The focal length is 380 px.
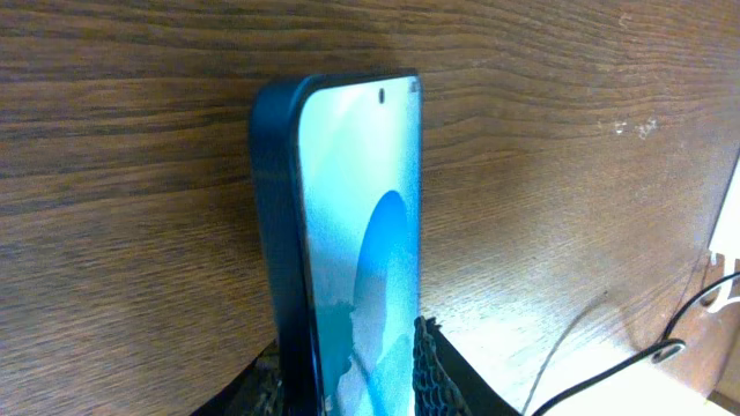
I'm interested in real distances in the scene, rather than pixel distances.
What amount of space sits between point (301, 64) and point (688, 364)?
651 mm

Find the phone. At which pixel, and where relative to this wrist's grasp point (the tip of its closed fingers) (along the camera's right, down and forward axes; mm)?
(346, 231), offset (-4, -29, -12)

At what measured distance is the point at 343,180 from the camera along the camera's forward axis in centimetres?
8.0

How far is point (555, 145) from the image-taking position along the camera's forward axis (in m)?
0.178

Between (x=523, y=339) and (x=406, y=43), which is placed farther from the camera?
(x=523, y=339)

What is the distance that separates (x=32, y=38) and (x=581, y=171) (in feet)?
0.715

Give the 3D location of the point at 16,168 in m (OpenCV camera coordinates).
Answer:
(-0.071, -0.008, 0.074)

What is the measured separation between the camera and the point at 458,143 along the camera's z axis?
0.141 meters

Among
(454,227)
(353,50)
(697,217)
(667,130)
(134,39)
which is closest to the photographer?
(134,39)

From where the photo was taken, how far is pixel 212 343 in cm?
10.8

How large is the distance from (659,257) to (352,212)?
1.098 ft

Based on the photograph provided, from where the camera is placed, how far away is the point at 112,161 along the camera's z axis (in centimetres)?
8.3

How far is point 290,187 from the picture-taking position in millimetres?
69

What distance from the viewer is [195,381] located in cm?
10.8

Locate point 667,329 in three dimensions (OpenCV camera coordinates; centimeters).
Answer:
(30.6, 12.5, 38.3)

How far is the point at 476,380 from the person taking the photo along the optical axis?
6.6cm

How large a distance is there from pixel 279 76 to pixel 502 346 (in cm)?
17.6

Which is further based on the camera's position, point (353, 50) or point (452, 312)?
point (452, 312)
